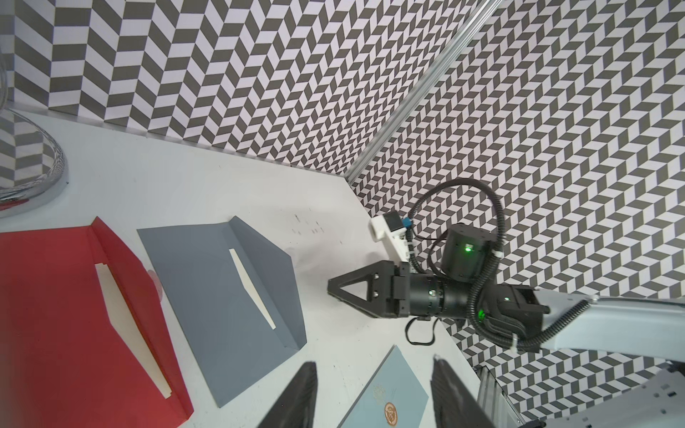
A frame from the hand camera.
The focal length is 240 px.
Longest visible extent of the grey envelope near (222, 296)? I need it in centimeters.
Approximately 22 cm.
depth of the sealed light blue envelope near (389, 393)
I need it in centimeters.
Approximately 41 cm.
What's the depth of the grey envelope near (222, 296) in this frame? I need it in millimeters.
Approximately 321 mm.
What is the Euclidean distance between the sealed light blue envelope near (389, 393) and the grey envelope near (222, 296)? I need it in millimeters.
Approximately 305 mm.
